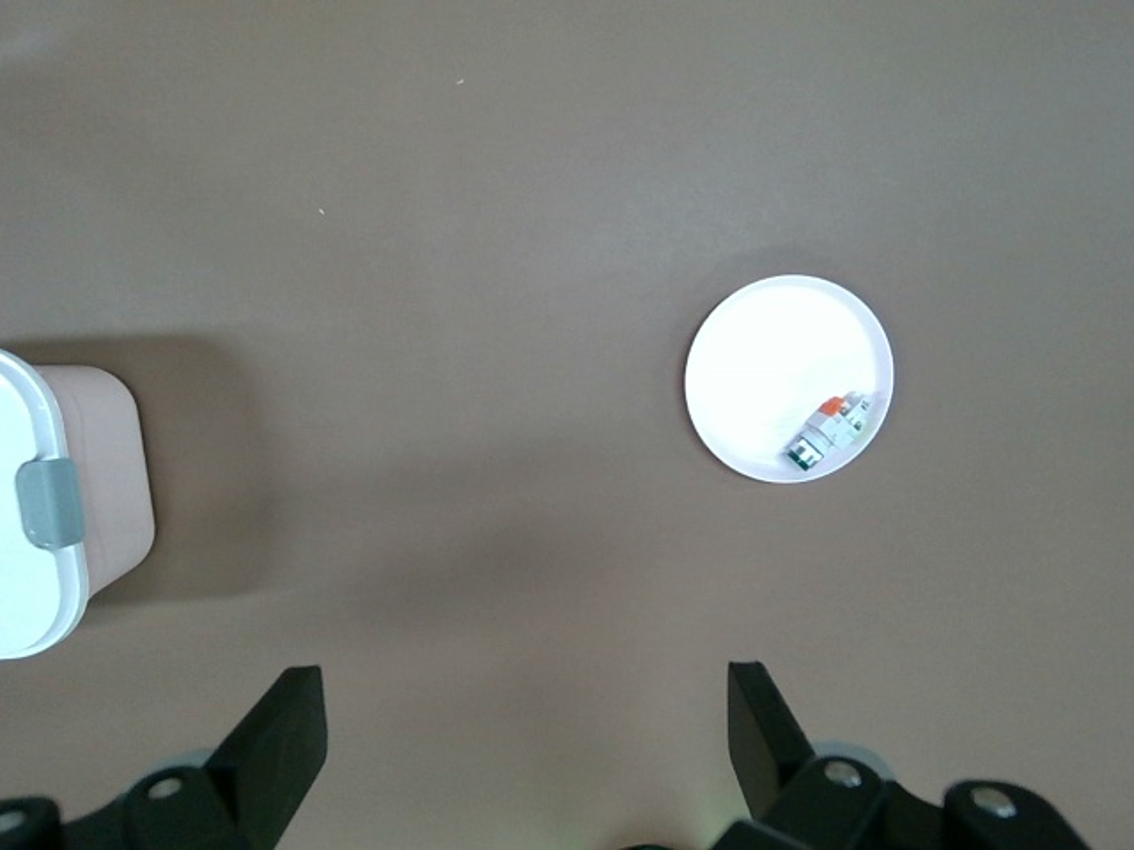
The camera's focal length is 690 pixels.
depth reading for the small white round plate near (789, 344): 24.2 in
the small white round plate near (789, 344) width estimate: 7.3 in
